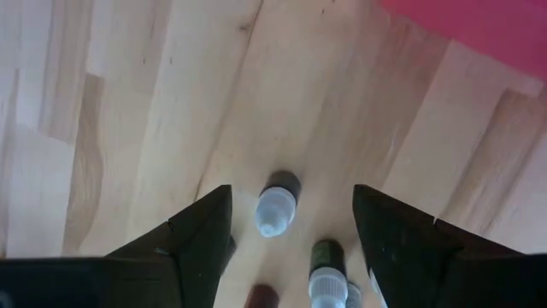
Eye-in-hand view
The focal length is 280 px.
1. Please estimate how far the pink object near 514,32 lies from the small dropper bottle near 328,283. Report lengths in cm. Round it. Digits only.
14
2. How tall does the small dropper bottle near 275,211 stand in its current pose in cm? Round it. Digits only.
4
